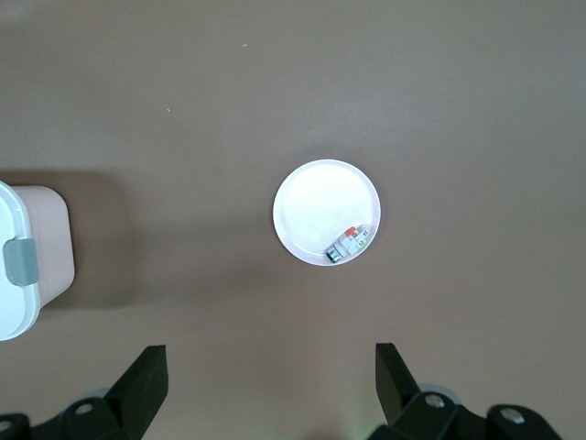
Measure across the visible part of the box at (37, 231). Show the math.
Physical size ≈ 20.8 cm
Edge pixels: (37, 186), (37, 317)
Apparent size = 317 - 186 = 131 px
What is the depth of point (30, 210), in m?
0.510
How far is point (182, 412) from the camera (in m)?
0.693
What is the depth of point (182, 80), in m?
0.590
